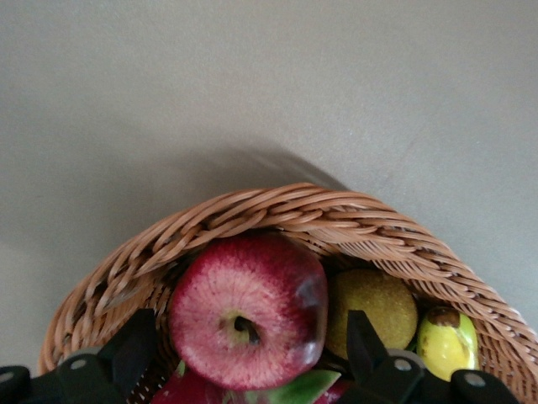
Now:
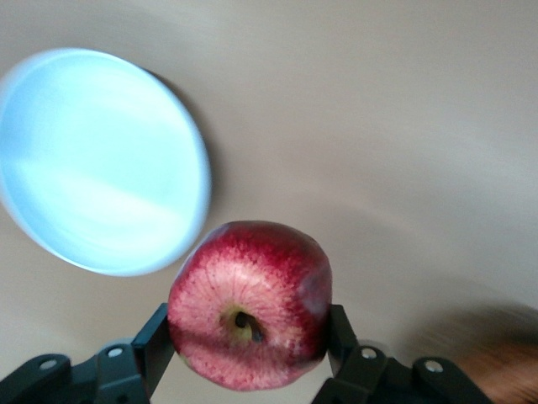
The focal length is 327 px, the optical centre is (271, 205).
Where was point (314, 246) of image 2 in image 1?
moved
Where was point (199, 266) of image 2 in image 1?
moved
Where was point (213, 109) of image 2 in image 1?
out of view
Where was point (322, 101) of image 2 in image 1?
out of view
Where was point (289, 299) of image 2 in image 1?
moved
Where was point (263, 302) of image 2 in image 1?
moved
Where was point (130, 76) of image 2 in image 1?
out of view
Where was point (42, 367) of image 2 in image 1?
on the gripper
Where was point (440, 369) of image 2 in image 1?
on the gripper
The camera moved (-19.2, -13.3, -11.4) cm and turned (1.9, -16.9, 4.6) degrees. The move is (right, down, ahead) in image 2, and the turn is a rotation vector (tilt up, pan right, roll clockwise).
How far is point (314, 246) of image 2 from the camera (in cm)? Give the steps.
Same point in image 1: it moved, so can't triangulate
Depth by eye: about 14.3 cm
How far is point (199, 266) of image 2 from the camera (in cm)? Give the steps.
Same point in image 1: it moved, so can't triangulate
Depth by eye: about 13.3 cm
